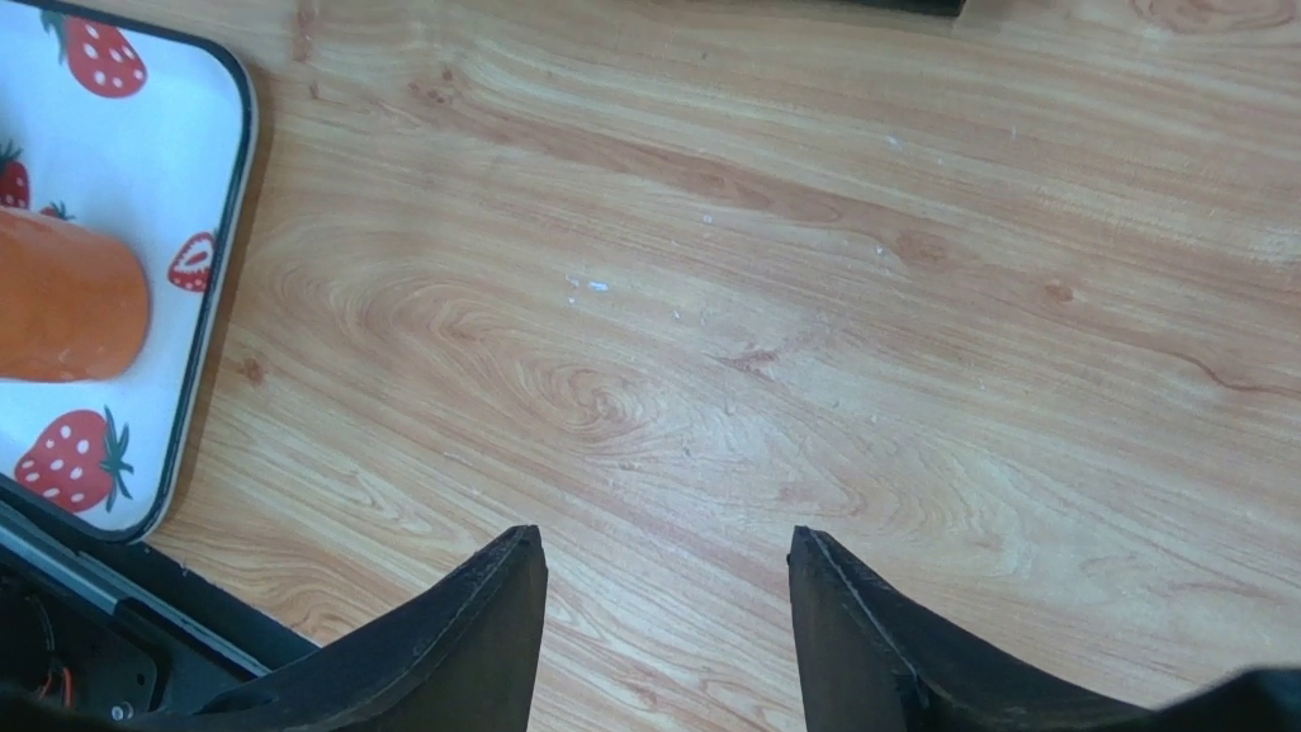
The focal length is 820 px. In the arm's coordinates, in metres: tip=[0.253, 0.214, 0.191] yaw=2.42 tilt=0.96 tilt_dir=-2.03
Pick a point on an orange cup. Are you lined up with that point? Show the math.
Orange cup: at (3, 289)
Where the gripper would land if it went straight down: (829, 512)
Gap right in the picture: about -0.353 m
Gap up in the picture: about 0.101 m
Picture right, in the arm's axes = (cos(yaw), sin(yaw)) = (cos(2.42), sin(2.42)) = (-0.751, 0.661)
Picture up, in the arm's axes = (-sin(yaw), cos(yaw)) = (-0.661, -0.751)
Move = gap right * picture right + gap up * picture up = -0.353 * (-0.751, 0.661) + 0.101 * (-0.661, -0.751) = (0.198, -0.309) m
New position = tip + move = (0.253, 0.214) + (0.198, -0.309) = (0.451, -0.095) m
Length of the move = sqrt(0.198^2 + (-0.309)^2) = 0.367 m
Lined up (within 0.02 m)? 0.367 >= 0.02, so no
